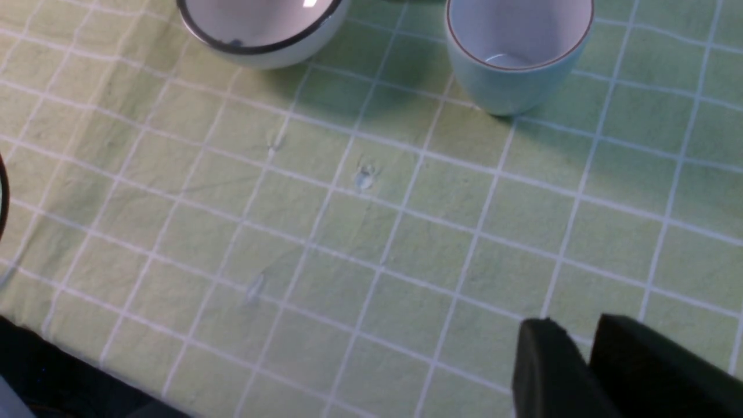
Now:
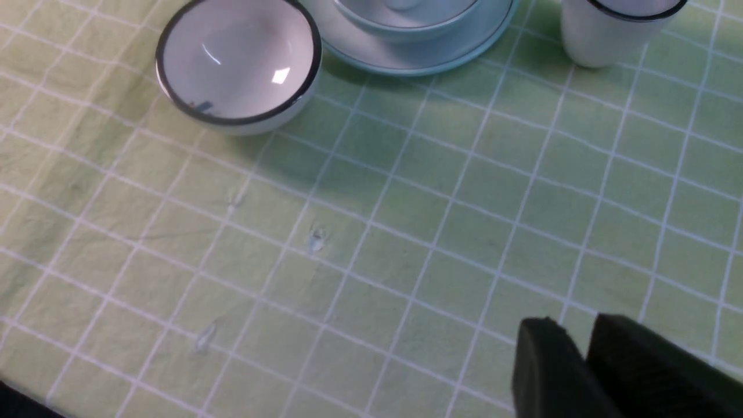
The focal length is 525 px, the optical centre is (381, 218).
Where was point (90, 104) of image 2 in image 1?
[120, 58]
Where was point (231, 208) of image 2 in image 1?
[271, 151]
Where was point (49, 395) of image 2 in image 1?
[101, 357]
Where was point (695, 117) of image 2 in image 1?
out of view
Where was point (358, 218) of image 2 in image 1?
[410, 149]
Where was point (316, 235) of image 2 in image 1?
[364, 172]
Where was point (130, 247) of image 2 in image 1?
[171, 201]
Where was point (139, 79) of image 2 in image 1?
[167, 27]
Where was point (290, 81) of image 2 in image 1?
[320, 3]
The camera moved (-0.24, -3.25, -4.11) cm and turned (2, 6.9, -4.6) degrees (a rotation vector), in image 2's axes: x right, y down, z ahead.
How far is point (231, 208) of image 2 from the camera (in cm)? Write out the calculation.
Match in image 1: (271, 151)
Lens distortion: small
Without the rotation = (271, 151) rotated by (-2, -6.9, 4.6) degrees = (209, 156)
Disparity in y = 156 - 208 = -52 px
Pixels from centre = 156 - 218 = -62 px
Depth = (focal length × move down - pixels from centre × move ahead) / disparity = (525 × (-3.25) - (-62) × (-4.11)) / (-52) = (-1706.25 - 254.82) / (-52) = -1961.07 / (-52) = 37.7 cm
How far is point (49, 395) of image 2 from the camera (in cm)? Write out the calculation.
Match in image 1: (101, 357)
Lens distortion: small
Without the rotation = (101, 357) rotated by (-2, -6.9, 4.6) degrees = (-2, 361)
Disparity in x = -2 - 49 = -51 px
Pixels from centre = -2 - 381 = -383 px
Depth = (focal length × move right - pixels from centre × move ahead) / disparity = (525 × (-0.24) - (-383) × (-4.11)) / (-51) = (-126 - 1574.13) / (-51) = -1700.13 / (-51) = 33.3 cm
